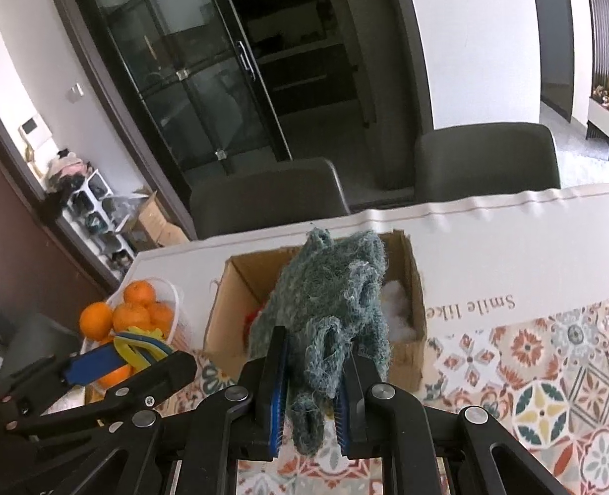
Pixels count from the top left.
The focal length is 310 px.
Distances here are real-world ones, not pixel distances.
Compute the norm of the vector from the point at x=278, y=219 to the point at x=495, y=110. 1.21 m
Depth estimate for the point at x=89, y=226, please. 1.61 m
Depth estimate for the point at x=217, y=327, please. 0.34 m
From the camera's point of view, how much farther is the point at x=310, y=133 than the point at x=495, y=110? 1.59 m
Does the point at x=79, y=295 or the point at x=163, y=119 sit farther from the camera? the point at x=79, y=295
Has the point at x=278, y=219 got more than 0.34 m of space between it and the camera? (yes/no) yes
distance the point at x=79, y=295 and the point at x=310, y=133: 2.38 m
